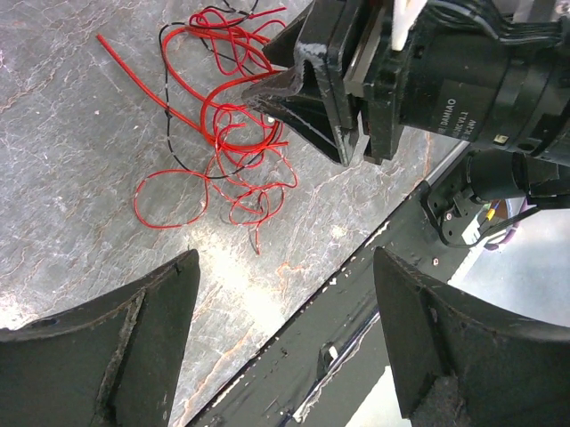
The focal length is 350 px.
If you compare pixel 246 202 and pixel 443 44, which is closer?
pixel 443 44

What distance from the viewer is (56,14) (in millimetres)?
231

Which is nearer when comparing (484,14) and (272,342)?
(484,14)

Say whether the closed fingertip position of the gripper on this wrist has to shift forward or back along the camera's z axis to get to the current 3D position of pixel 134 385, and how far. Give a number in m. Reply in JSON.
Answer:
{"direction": "back", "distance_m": 0.062}

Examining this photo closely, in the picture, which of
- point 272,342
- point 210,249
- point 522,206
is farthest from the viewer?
point 522,206

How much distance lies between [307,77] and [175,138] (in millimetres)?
161

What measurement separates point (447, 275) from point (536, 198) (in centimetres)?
12.2

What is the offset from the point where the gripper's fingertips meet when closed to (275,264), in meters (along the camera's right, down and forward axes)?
(-0.010, 0.024, 0.151)

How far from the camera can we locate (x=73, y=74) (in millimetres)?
234

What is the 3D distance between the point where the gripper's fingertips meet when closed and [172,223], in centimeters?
14.0

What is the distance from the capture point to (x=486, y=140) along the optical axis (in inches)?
5.53

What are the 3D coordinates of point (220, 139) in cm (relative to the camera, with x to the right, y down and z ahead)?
(-5.6, -6.1, 28.1)

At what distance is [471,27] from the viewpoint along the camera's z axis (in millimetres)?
122

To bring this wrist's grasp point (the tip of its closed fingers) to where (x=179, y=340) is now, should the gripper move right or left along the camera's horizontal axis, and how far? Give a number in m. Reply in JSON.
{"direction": "left", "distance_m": 0.037}

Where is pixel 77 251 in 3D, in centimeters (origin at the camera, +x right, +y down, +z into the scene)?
(-14.1, 2.4, 22.8)

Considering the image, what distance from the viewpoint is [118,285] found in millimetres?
239

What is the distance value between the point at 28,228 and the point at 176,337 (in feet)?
0.531

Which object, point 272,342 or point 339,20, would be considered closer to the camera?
point 339,20

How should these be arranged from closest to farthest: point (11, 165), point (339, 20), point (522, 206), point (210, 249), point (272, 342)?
point (339, 20) < point (11, 165) < point (210, 249) < point (272, 342) < point (522, 206)

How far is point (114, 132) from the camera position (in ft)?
0.800

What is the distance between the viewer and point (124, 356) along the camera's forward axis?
0.082m

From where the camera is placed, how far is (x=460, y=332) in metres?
0.075

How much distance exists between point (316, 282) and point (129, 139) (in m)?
0.194

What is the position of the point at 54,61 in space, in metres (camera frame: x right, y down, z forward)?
(-0.156, -0.101, 0.229)

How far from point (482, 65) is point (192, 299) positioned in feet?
0.457

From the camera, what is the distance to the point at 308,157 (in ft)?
1.065
